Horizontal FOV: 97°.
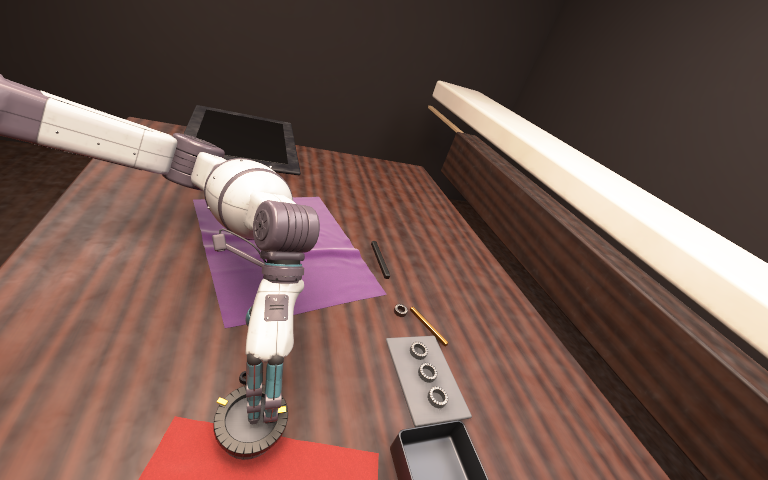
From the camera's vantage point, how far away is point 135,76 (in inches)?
83.55

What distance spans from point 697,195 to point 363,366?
1.984m

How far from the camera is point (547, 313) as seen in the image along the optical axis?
233.0cm

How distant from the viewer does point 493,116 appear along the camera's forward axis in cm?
167.8

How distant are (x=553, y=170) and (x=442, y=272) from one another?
652 mm

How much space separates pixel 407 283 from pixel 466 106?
1306 mm

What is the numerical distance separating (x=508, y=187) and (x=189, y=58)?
2.113m

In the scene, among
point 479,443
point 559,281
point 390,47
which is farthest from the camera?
point 390,47

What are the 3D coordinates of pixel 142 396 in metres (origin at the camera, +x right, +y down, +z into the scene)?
(-0.387, 0.251, 0.546)

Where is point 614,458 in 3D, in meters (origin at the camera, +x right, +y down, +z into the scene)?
(0.478, 0.453, 0.705)

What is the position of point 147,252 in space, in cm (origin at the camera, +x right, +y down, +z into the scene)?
(-54.6, 2.9, 78.6)

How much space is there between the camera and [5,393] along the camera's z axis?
497 mm

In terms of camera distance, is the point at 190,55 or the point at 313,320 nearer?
the point at 313,320

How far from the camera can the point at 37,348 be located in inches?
21.95

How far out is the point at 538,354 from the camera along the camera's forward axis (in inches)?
35.01

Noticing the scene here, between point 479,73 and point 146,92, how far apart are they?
2378 mm

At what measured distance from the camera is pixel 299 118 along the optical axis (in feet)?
8.352

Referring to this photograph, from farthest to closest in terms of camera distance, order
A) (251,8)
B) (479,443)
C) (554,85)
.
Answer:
(554,85)
(251,8)
(479,443)

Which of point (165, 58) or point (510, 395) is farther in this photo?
point (165, 58)

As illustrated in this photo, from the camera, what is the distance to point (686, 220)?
1.121 meters

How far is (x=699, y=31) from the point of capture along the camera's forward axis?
176.2 cm

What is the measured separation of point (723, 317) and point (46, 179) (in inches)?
120.01

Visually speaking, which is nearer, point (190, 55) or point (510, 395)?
point (510, 395)
